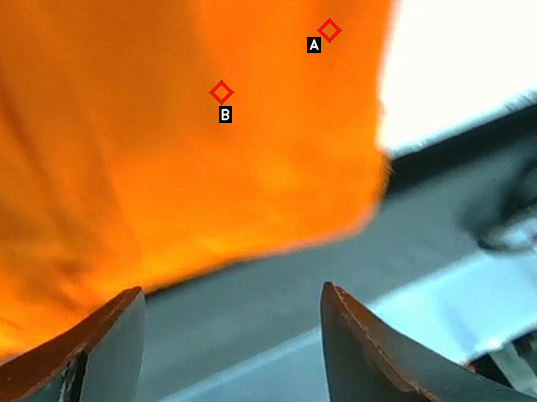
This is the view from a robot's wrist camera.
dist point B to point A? roughly 31 millimeters
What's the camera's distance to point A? roughly 132 millimeters
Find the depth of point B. roughly 128 millimeters
